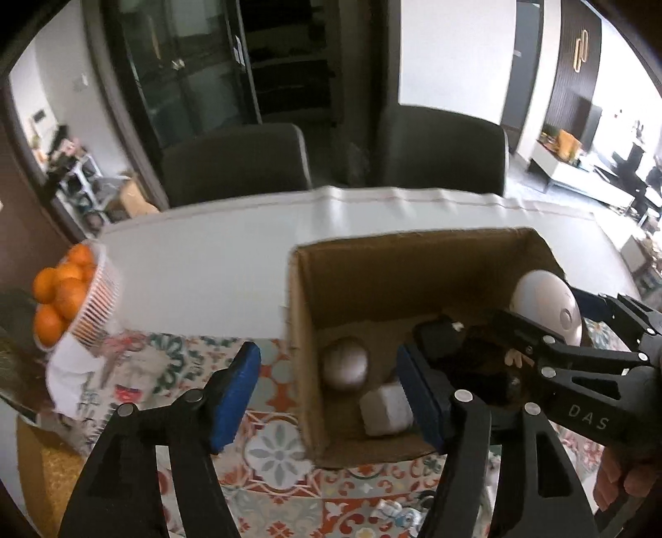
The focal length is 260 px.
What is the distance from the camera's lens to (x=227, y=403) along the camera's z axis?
7.5 centimetres

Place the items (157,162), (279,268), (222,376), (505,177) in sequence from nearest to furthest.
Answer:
(222,376)
(279,268)
(505,177)
(157,162)

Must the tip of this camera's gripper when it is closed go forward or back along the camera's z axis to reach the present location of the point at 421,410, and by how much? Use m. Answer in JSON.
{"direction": "back", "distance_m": 0.051}

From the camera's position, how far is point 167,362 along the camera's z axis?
0.275 m

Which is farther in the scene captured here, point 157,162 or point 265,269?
point 157,162

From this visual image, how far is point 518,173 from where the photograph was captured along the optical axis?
1859 mm

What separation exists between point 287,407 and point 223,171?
483 millimetres

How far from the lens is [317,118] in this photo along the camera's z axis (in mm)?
2464

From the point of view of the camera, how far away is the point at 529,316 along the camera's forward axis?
116 millimetres

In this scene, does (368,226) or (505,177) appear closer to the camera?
(368,226)

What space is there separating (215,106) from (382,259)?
1415 mm

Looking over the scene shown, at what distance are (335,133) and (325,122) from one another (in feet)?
4.275

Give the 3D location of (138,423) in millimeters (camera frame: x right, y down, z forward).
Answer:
(-62, 47, 56)

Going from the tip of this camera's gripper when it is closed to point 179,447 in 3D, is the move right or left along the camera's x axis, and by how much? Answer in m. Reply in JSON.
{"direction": "left", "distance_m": 0.040}

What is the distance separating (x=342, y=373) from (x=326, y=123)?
9.083 ft

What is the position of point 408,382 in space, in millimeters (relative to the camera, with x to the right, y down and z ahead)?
(34, 43, 98)

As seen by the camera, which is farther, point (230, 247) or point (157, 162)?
point (157, 162)

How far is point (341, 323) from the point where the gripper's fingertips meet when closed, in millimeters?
163

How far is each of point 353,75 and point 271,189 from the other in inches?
41.79

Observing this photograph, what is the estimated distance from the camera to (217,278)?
37.0cm

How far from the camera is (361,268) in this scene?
20.9cm

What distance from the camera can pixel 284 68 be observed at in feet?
6.868

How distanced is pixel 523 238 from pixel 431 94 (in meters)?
1.160

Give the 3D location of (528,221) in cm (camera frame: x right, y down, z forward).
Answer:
(42.7, -12.7, 40.8)

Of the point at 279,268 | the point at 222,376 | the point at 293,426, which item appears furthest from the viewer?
the point at 279,268

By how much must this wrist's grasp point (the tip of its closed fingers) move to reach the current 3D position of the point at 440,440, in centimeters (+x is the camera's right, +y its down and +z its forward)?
(3.5, 1.4, -6.9)

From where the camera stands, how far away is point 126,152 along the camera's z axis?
3.423 feet
